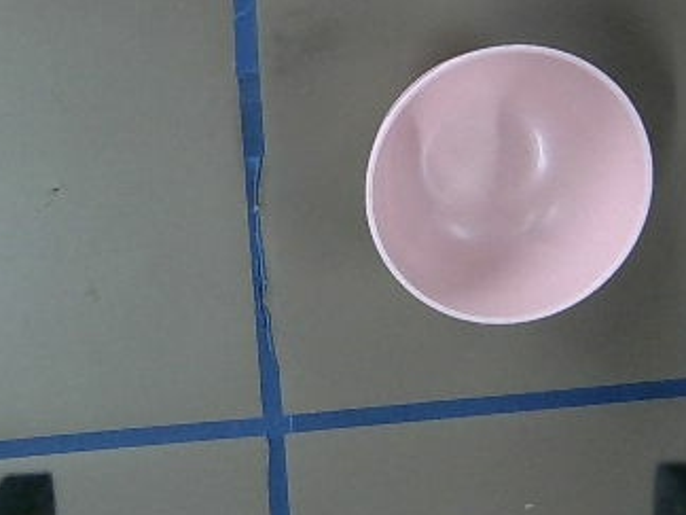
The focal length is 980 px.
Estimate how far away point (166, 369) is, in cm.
47.5
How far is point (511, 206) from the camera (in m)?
0.458
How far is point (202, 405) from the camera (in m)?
0.481
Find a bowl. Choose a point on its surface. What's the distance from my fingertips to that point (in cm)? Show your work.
Where the fingertips would meet: pixel (348, 491), depth ≈ 16.0 cm
Bowl: pixel (509, 176), depth ≈ 45.7 cm
Forward = object depth - fingertip depth = 45.7 - 16.0 = 29.7 cm
Right of the fingertips ≈ 9.7 cm
Down from the fingertips ≈ -3.9 cm
Distance = sqrt(forward^2 + right^2 + down^2) = sqrt(29.7^2 + 9.7^2 + (-3.9)^2) = 31.5 cm
